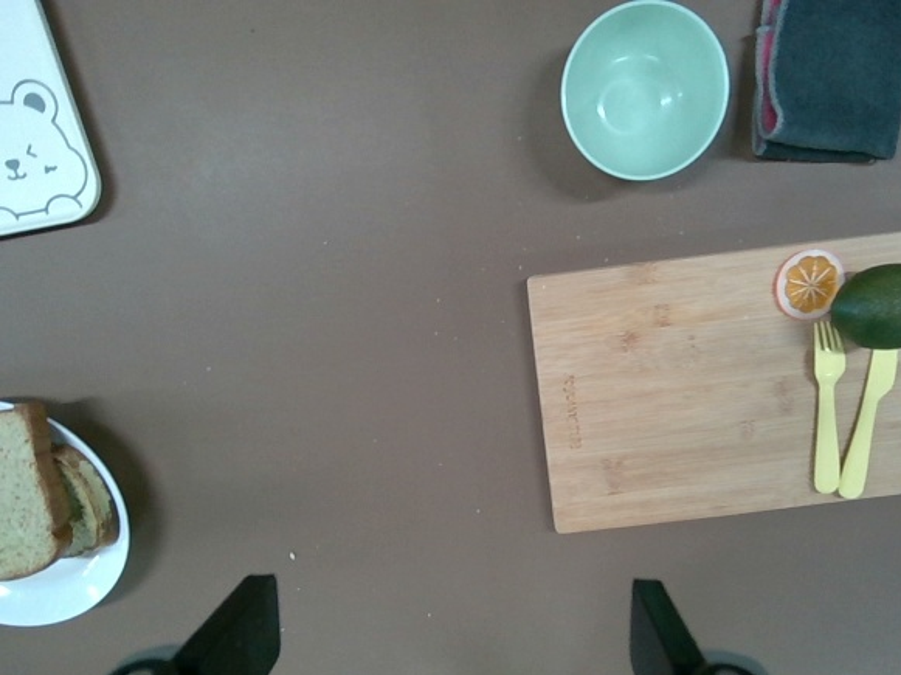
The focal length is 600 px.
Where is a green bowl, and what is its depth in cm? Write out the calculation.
Pixel: (645, 86)
Endpoints: (562, 90), (728, 90)
Span in pixels = 728 − 562 = 166 px
Actual span ≈ 11.8 cm
Distance = focal length × actual span ÷ span in pixels = 600 × 11.8 ÷ 166 = 42.7 cm
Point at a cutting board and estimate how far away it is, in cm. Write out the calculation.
Pixel: (676, 387)
Endpoints: (724, 253), (752, 511)
Span in pixels = √((752 − 724)² + (511 − 253)²) = 260 px
Actual span ≈ 23.7 cm
Distance = focal length × actual span ÷ span in pixels = 600 × 23.7 ÷ 260 = 54.7 cm
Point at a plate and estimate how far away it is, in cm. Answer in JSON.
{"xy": [59, 593], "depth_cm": 56.7}
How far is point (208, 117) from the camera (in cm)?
48.4
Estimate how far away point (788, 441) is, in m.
0.533
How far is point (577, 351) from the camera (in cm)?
51.4
